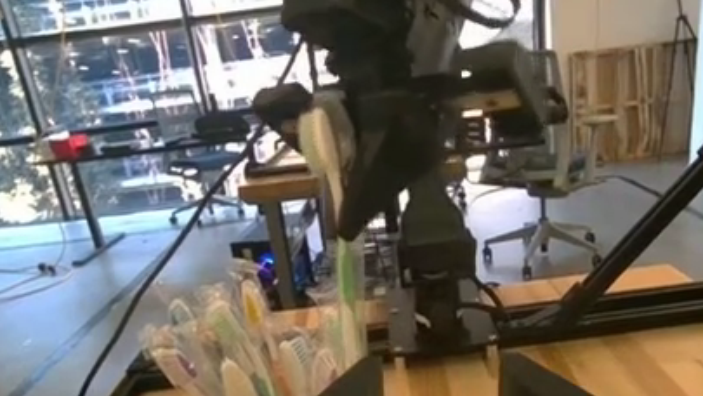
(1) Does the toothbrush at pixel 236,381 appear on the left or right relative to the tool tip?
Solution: Left
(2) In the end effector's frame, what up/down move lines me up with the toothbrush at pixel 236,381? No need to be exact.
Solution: Down 12 centimeters
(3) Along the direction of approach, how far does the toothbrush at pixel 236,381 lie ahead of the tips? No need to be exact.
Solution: About 19 centimeters
